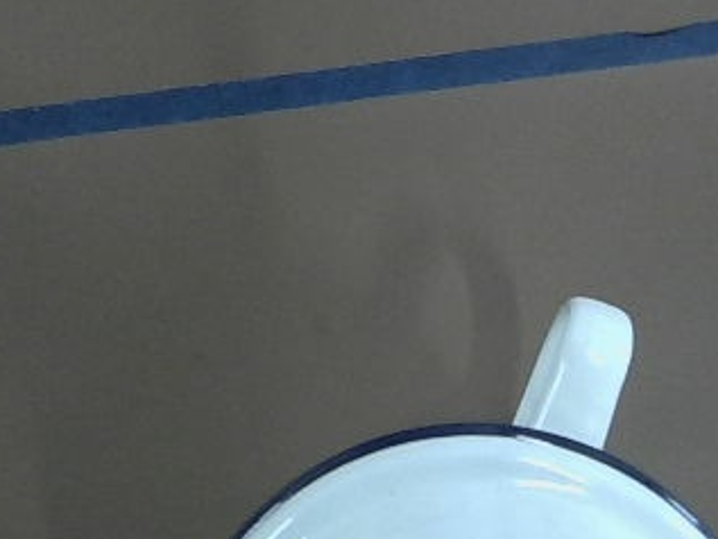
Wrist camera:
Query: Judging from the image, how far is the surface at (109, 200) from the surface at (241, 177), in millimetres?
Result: Approximately 37 millimetres.
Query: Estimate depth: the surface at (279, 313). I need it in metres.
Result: I'd say 0.288 metres.
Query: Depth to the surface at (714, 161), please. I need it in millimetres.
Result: The depth is 282 millimetres.
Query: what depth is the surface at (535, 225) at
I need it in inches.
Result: Around 11.2 inches.
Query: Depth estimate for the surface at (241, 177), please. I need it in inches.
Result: The camera is 11.5 inches from the surface at (241, 177).
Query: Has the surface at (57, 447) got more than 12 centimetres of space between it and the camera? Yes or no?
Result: Yes.
